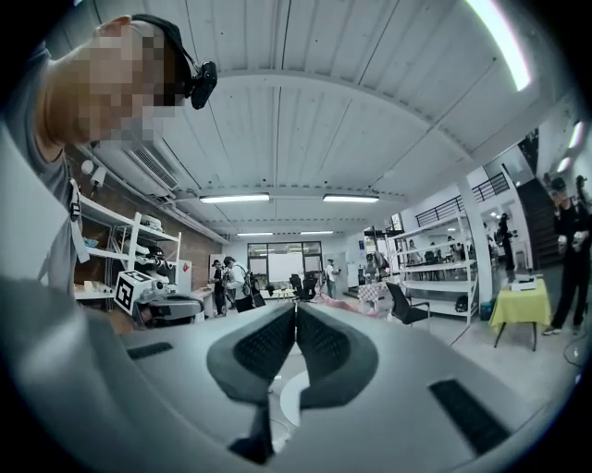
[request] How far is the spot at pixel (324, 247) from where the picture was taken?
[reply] Roughly 15.9 ft
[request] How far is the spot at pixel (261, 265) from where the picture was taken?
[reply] Roughly 14.9 ft
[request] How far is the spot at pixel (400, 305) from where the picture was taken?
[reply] Roughly 5.0 ft
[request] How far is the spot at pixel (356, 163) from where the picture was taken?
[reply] Roughly 6.2 ft
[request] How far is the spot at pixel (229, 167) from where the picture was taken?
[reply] Roughly 6.0 ft
